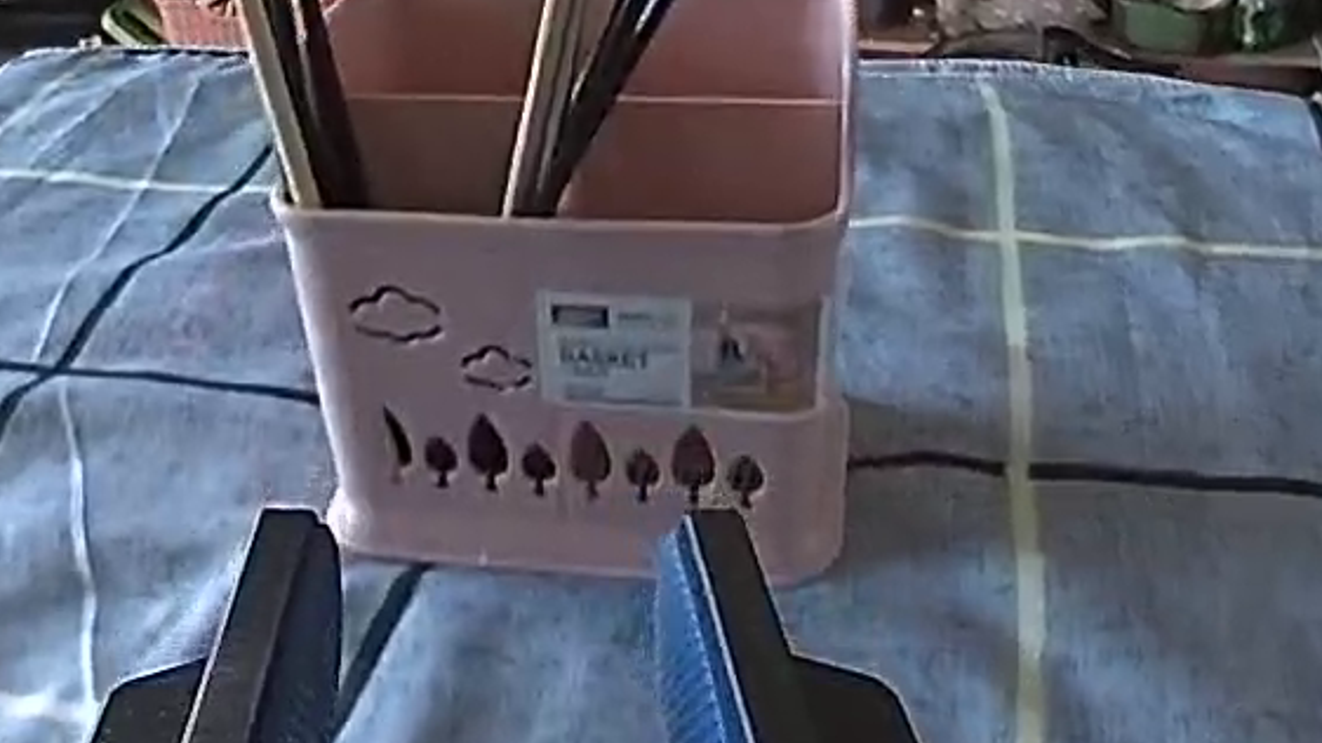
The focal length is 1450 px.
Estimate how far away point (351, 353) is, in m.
0.39
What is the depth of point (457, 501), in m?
0.40
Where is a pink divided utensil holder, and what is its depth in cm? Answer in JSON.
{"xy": [542, 393], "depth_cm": 37.7}
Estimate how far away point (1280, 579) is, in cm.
34.5
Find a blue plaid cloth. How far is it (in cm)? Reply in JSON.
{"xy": [1273, 541], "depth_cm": 36.0}
